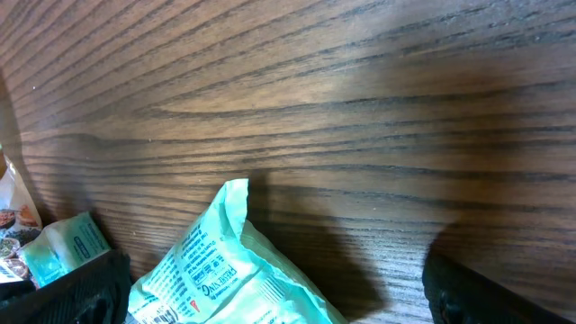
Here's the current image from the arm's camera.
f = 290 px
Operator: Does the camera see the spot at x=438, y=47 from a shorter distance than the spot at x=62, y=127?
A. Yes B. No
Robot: A
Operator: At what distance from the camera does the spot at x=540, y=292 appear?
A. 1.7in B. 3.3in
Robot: B
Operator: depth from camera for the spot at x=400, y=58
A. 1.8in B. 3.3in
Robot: B
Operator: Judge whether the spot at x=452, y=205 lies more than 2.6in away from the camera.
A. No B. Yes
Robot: B
